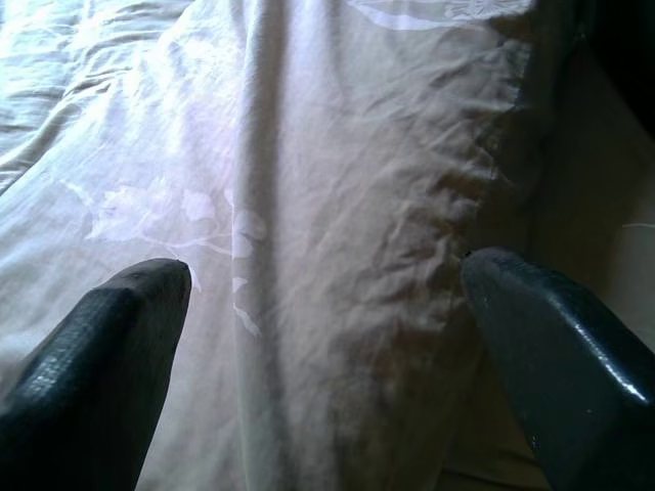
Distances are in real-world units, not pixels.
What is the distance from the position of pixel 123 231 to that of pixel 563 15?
358 millimetres

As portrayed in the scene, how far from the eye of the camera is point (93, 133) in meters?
0.319

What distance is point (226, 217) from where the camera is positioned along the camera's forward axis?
0.240 m

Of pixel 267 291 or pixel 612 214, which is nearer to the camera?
pixel 267 291

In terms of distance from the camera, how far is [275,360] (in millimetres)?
188

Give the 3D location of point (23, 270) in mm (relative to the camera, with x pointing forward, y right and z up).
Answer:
(259, -195, -17)

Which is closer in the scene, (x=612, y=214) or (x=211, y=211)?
(x=211, y=211)

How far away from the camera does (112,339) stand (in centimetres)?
6.2

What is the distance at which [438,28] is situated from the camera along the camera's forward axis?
285mm

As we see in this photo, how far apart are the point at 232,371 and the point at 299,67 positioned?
0.219 meters

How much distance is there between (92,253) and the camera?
25.5 centimetres

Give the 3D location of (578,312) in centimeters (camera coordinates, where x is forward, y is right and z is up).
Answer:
(6.5, 4.0, -1.1)

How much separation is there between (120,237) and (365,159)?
0.527ft

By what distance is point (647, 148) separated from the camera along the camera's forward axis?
1.193 ft

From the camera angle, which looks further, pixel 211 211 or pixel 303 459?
pixel 211 211

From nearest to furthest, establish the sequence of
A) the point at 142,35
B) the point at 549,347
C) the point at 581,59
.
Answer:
the point at 549,347
the point at 581,59
the point at 142,35

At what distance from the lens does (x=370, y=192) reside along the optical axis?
230 mm

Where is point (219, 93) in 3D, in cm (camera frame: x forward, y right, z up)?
(30.9, -8.2, 11.5)

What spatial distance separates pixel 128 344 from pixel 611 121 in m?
0.451

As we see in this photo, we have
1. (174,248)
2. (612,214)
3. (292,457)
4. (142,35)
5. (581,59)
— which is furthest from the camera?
(142,35)

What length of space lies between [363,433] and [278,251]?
0.098 m

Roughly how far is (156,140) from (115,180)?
0.041 metres

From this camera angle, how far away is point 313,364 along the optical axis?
0.618 ft
